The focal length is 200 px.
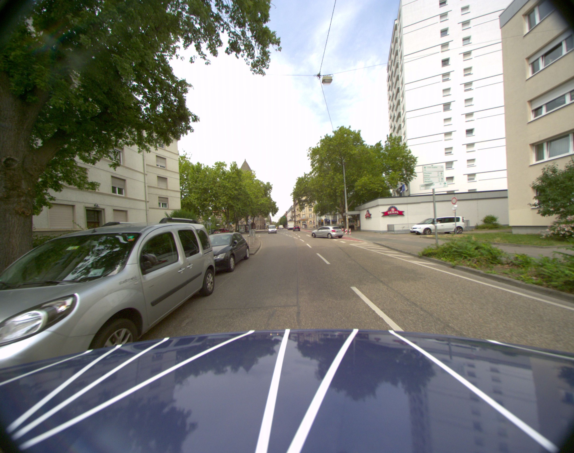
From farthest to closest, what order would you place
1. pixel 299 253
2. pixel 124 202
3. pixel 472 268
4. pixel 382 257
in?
1. pixel 124 202
2. pixel 299 253
3. pixel 382 257
4. pixel 472 268

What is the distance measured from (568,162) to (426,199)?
13.4 m

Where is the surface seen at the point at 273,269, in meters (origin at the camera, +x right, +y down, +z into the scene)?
(-0.58, 1.60, 7.96)

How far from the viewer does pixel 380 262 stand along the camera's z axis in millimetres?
9342

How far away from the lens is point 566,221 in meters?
9.33

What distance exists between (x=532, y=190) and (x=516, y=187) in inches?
162

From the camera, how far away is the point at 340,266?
8561 millimetres

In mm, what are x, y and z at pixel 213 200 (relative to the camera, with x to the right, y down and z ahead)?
(-15536, -5810, 42065)

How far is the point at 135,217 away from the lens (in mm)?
20467

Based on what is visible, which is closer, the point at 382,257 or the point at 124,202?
the point at 382,257

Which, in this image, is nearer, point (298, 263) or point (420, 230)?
point (298, 263)

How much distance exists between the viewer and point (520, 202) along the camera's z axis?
13.7 metres

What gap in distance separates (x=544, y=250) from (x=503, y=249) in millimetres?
1501

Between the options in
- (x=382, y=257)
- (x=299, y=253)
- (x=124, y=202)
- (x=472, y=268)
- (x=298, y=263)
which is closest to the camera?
(x=472, y=268)

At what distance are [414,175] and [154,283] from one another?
1670 inches

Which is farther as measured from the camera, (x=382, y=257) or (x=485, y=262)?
(x=382, y=257)

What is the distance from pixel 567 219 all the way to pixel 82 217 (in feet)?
95.2

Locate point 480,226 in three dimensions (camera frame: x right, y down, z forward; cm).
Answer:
(2250, -23, 2361)

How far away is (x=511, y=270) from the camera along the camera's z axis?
240 inches

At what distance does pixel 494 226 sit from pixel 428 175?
22.8m

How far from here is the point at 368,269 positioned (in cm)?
788

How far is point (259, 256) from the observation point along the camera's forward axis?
1146cm

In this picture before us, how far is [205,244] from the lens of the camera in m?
5.12
